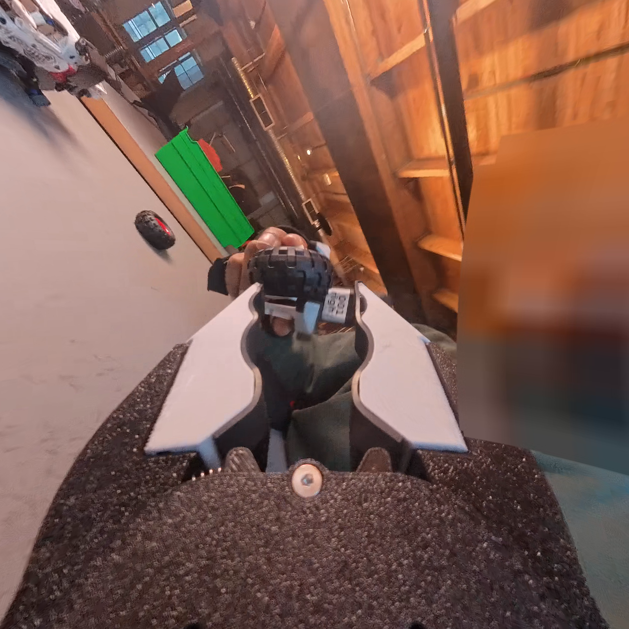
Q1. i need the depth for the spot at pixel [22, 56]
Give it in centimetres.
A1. about 27.0 cm

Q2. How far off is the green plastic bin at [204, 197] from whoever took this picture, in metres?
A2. about 0.691 m

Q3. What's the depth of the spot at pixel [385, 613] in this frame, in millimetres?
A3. about 38 mm

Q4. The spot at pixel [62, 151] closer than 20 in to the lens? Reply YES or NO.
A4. YES

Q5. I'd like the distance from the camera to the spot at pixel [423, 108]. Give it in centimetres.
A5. about 323.3 cm

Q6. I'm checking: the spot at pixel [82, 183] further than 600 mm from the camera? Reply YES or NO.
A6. NO

